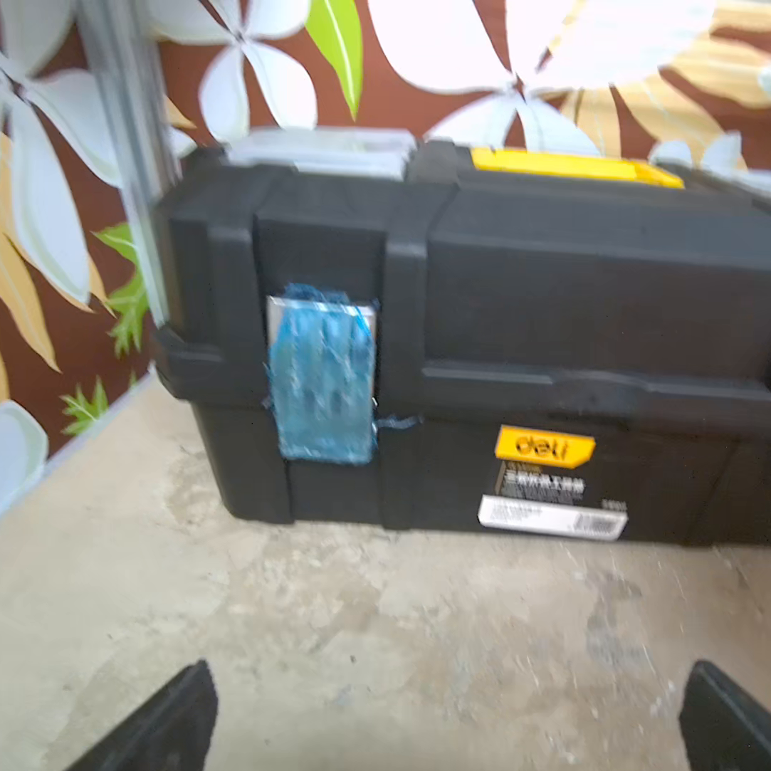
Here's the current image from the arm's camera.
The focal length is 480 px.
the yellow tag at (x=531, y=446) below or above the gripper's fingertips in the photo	above
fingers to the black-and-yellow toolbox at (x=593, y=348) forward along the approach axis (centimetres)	14.7
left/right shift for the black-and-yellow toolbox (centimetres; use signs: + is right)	+6.4
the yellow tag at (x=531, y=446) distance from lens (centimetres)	24.8
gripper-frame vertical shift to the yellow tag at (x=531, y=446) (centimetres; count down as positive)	+3.5
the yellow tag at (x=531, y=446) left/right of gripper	right
